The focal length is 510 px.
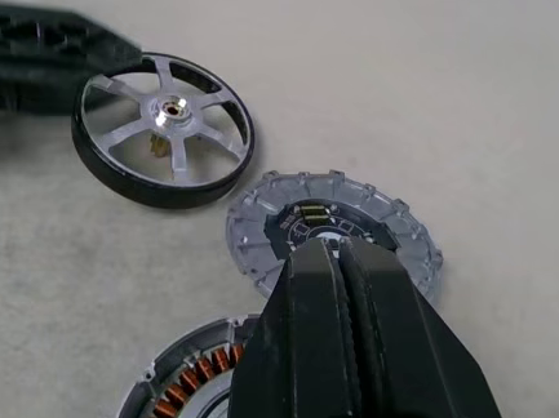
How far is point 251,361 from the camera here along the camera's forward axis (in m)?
0.07

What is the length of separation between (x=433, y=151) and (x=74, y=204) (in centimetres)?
18.4

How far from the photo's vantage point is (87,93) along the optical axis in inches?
9.13

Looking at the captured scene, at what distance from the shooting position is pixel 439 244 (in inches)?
9.50

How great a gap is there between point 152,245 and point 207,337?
0.06 m

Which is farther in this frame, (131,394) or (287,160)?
(287,160)

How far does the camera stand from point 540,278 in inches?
9.33

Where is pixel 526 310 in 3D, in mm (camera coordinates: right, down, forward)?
(108, 45, 226)

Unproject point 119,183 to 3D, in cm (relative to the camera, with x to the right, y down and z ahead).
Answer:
(-6.7, -1.0, 21.2)

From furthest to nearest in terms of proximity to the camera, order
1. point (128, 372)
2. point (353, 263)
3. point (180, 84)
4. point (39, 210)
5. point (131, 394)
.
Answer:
point (180, 84)
point (39, 210)
point (128, 372)
point (131, 394)
point (353, 263)

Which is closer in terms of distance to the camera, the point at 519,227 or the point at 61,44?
the point at 61,44

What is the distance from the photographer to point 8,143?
0.24m

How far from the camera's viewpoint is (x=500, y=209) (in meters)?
0.26

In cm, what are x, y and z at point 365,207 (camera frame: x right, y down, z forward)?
(4.0, -0.1, 24.0)

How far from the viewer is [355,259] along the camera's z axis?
81mm

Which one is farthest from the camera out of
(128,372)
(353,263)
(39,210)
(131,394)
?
(39,210)

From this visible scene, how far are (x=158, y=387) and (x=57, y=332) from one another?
5.4 centimetres

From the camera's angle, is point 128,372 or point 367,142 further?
point 367,142

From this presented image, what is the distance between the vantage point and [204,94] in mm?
263

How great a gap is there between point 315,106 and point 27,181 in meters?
0.15

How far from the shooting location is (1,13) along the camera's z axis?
19.2cm

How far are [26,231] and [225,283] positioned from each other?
8.9 centimetres

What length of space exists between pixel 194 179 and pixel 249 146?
0.03m
